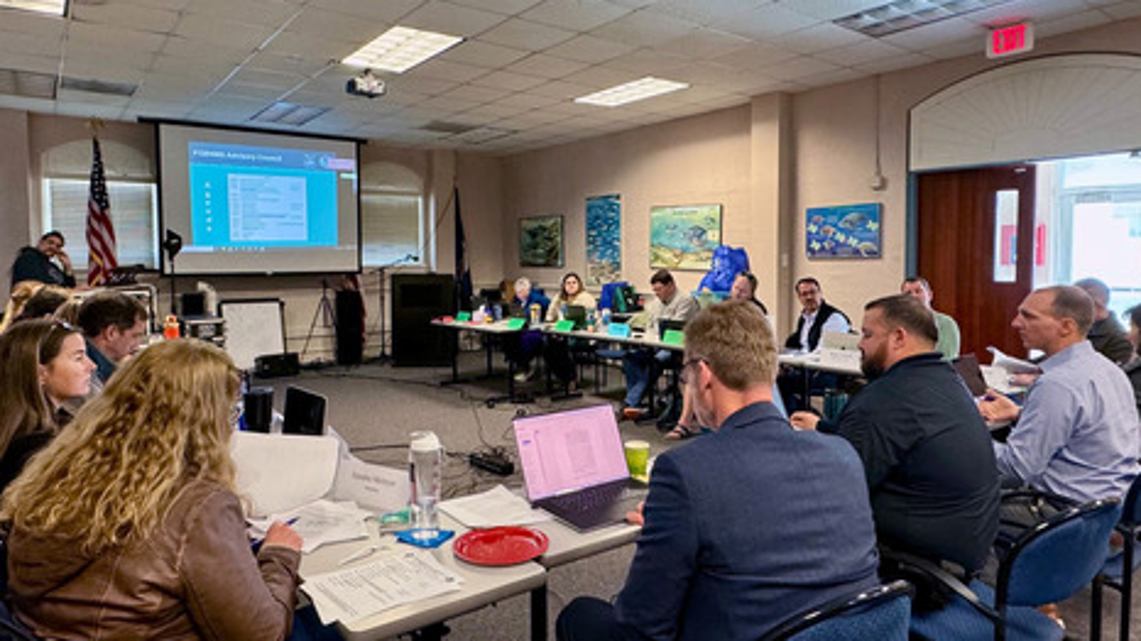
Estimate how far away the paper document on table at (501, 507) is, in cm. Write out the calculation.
Edge pixels: (443, 514), (541, 510)
True size ≈ 28.4 cm
Size in pixels = √((541 - 443)² + (514 - 510)²) = 98 px
Focal length ≈ 690 px
Depth = focal length × true size / size in pixels = 690 × 28.4 / 98 = 200.0 cm
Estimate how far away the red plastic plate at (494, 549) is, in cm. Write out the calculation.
Edge pixels: (452, 547), (548, 547)
True size ≈ 24.3 cm
Size in pixels = 548 - 452 = 96 px
Depth = focal length × true size / size in pixels = 690 × 24.3 / 96 = 174.7 cm
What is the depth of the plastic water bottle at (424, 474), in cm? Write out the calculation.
Edge pixels: (426, 431), (426, 529)
True size ≈ 27.2 cm
Size in pixels = 529 - 431 = 98 px
Depth = focal length × true size / size in pixels = 690 × 27.2 / 98 = 191.5 cm
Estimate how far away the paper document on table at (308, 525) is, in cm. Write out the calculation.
Edge pixels: (253, 544), (365, 514)
True size ≈ 32.2 cm
Size in pixels = √((365 - 253)² + (544 - 514)²) = 116 px
Depth = focal length × true size / size in pixels = 690 × 32.2 / 116 = 191.5 cm
